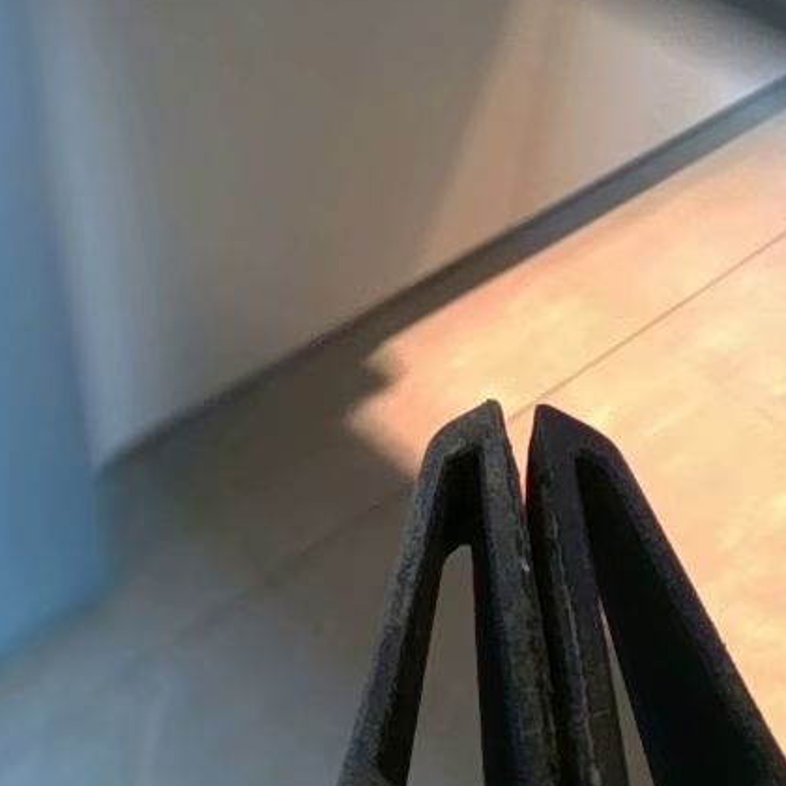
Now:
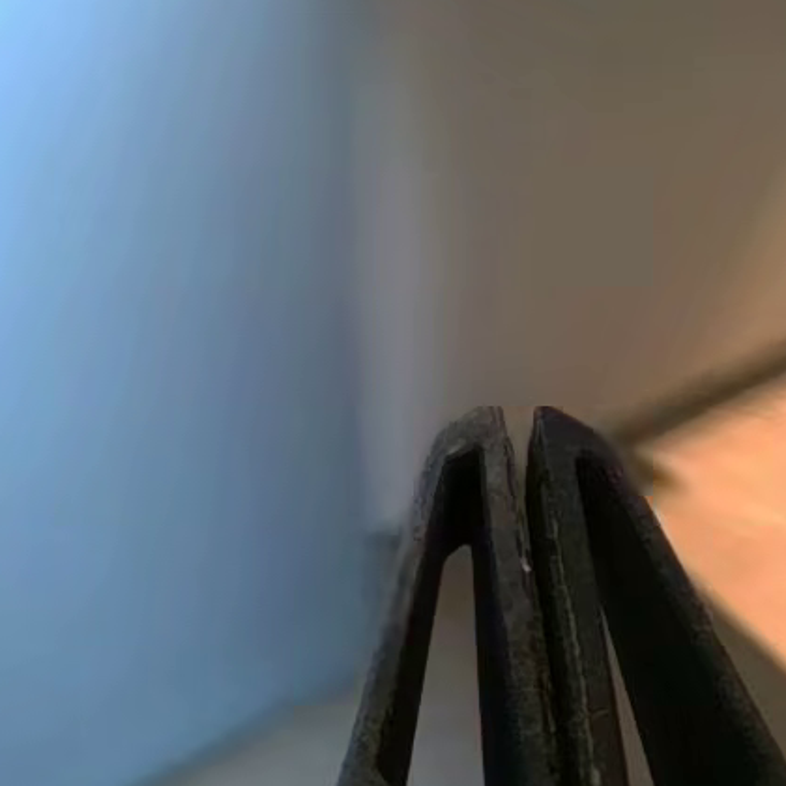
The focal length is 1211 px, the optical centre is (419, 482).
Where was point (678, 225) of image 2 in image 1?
[381, 127]
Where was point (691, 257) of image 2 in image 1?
[396, 157]
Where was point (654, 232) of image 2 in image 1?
[357, 136]
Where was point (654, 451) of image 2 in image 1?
[377, 348]
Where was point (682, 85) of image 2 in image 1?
out of view
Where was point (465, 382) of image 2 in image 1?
[179, 297]
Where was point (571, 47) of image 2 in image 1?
out of view
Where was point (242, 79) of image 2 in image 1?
out of view
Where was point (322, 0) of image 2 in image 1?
out of view
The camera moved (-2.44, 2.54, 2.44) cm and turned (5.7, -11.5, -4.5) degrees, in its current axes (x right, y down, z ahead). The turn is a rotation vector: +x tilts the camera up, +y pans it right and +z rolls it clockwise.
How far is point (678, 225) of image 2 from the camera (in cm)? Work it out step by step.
In image 1: (381, 127)
Lens distortion: small
Without the rotation = (381, 127) rotated by (-5.7, 11.5, 4.5) degrees = (647, 258)
Shift in y = 258 − 225 = 33 px
Pixels from centre = 258 − 482 = -224 px
Depth = (focal length × move down − pixels from centre × move ahead) / shift = (1211 × 2.54 − (-224) × 2.44) / 33 = (3075.94 − (-546.56)) / 33 = 3622.5 / 33 = 109.8 cm
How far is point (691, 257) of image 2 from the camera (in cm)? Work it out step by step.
In image 1: (396, 157)
Lens distortion: small
Without the rotation = (396, 157) rotated by (-5.7, 11.5, 4.5) degrees = (660, 288)
Shift in x = 660 − 691 = -31 px
Pixels from centre = 660 − 419 = 241 px
Depth = (focal length × move right − pixels from centre × move ahead) / shift = (1211 × (-2.44) − 241 × 2.44) / (-31) = (-2954.84 − 588.04) / (-31) = -3542.88 / (-31) = 114.3 cm
